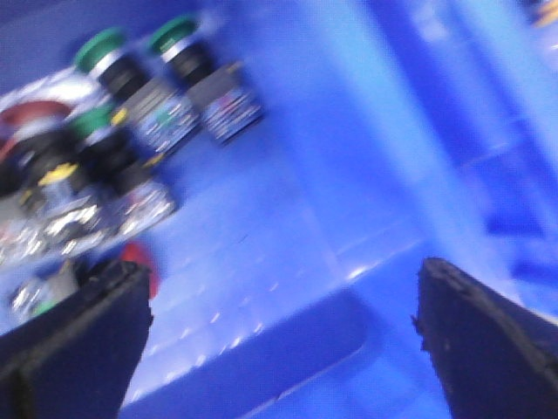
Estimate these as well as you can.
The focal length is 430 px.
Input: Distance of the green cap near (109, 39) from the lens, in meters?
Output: 0.250 m
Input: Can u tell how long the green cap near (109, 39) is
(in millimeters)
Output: 34 mm
